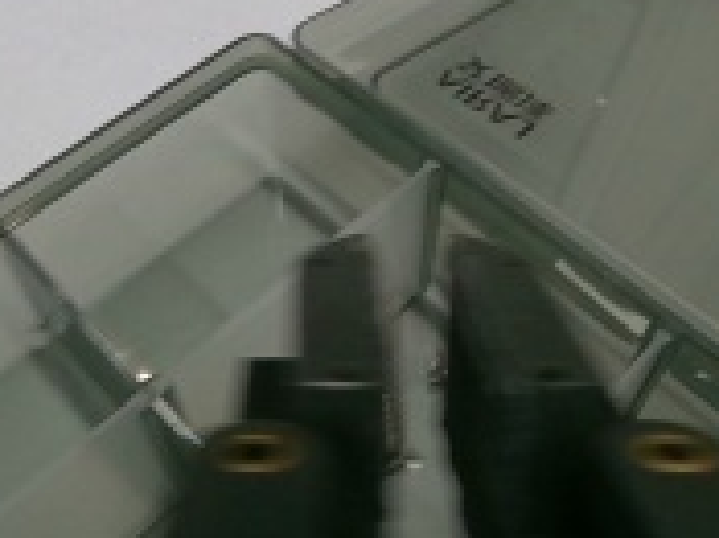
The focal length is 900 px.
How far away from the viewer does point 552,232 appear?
0.14 metres

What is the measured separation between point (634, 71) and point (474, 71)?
0.04 meters

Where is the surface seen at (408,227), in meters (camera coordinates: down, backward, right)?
(-0.007, -0.161, 0.009)

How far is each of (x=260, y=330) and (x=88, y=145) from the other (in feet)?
0.19

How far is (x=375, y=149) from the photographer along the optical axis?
0.18 m

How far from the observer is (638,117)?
0.700 ft

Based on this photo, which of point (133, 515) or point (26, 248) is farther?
point (26, 248)

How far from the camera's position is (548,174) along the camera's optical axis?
202 millimetres

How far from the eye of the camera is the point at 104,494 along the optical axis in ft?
0.39

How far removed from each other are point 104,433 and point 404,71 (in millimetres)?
123

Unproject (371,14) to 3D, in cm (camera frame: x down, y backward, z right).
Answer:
(-5.8, -20.3, 0.3)

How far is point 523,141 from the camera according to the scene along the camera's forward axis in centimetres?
20.6

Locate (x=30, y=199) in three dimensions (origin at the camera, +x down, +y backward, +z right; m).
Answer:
(-0.012, -0.155, -0.058)

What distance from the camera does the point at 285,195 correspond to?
0.20m

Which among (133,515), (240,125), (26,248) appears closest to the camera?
(133,515)

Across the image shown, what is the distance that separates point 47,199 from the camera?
156 mm

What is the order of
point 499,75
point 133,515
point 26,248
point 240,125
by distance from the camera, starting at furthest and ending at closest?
1. point 499,75
2. point 240,125
3. point 26,248
4. point 133,515

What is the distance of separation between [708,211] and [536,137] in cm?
4.1

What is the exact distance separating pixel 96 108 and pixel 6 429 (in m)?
0.09

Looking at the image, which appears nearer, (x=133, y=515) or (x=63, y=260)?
(x=133, y=515)

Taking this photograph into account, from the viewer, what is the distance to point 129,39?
0.24 m

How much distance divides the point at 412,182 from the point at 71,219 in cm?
6.4

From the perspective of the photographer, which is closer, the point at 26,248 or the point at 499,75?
the point at 26,248
